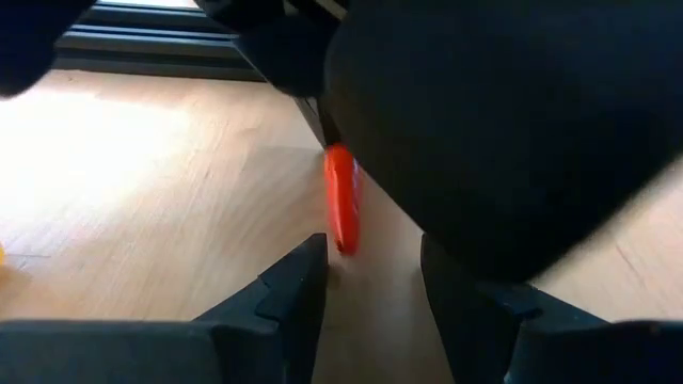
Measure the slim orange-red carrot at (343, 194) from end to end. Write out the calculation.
Real size: about 4.2 cm
Opposite edges: (340, 144), (347, 255)
Size in the image = sqrt((347 - 340)^2 + (255 - 144)^2) = 111 px
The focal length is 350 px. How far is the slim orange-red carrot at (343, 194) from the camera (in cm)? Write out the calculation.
Depth = focal length * real size / size in the image = 350 * 4.2 / 111 = 13.2 cm
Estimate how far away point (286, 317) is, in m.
0.061
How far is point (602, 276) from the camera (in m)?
0.125
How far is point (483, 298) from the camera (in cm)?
7.0
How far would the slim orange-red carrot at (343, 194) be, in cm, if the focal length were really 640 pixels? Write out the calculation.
Depth = focal length * real size / size in the image = 640 * 4.2 / 111 = 24.2 cm
